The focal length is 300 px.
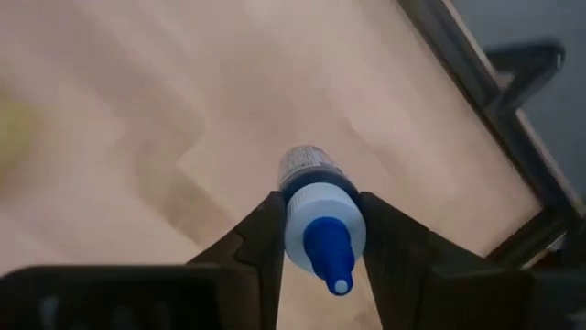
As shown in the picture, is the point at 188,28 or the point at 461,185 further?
the point at 461,185

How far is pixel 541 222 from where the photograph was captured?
0.321m

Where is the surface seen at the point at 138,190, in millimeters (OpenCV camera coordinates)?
(-139, 21, 263)

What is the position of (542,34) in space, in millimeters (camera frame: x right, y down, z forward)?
(228, -121, 269)

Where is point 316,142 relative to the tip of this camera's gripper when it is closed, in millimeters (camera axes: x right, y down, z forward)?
(10, -40, 164)

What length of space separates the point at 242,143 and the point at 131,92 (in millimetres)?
99

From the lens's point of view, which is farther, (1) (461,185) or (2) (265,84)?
(1) (461,185)

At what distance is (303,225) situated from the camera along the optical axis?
0.091 metres

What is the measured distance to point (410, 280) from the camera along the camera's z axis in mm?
64

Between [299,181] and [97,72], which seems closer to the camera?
[299,181]

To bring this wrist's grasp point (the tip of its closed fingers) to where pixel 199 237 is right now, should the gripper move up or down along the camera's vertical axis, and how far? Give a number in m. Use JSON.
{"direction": "down", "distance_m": 0.050}

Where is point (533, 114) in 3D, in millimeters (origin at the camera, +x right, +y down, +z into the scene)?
(229, -50, 281)

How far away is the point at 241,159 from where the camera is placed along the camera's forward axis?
0.879 feet

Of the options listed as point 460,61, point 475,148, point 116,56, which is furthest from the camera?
point 475,148

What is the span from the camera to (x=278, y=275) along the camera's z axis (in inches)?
3.49

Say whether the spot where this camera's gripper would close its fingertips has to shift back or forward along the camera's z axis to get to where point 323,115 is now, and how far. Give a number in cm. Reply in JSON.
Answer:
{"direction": "forward", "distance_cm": 15.9}

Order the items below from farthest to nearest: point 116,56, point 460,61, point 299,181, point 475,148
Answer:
point 475,148 > point 460,61 > point 116,56 > point 299,181

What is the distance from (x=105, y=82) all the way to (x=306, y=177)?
21.7 cm

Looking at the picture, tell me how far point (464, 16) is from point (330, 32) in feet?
0.390

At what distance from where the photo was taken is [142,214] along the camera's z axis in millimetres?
268

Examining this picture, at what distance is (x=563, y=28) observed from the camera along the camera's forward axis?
270 millimetres

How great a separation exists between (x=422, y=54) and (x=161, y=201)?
0.888 feet

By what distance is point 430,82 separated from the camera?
272 millimetres

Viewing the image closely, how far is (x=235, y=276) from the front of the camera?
0.054 m

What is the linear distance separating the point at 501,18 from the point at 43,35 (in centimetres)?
38.2

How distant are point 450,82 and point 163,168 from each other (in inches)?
10.77

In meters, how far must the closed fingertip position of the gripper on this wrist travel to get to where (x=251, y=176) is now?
0.172
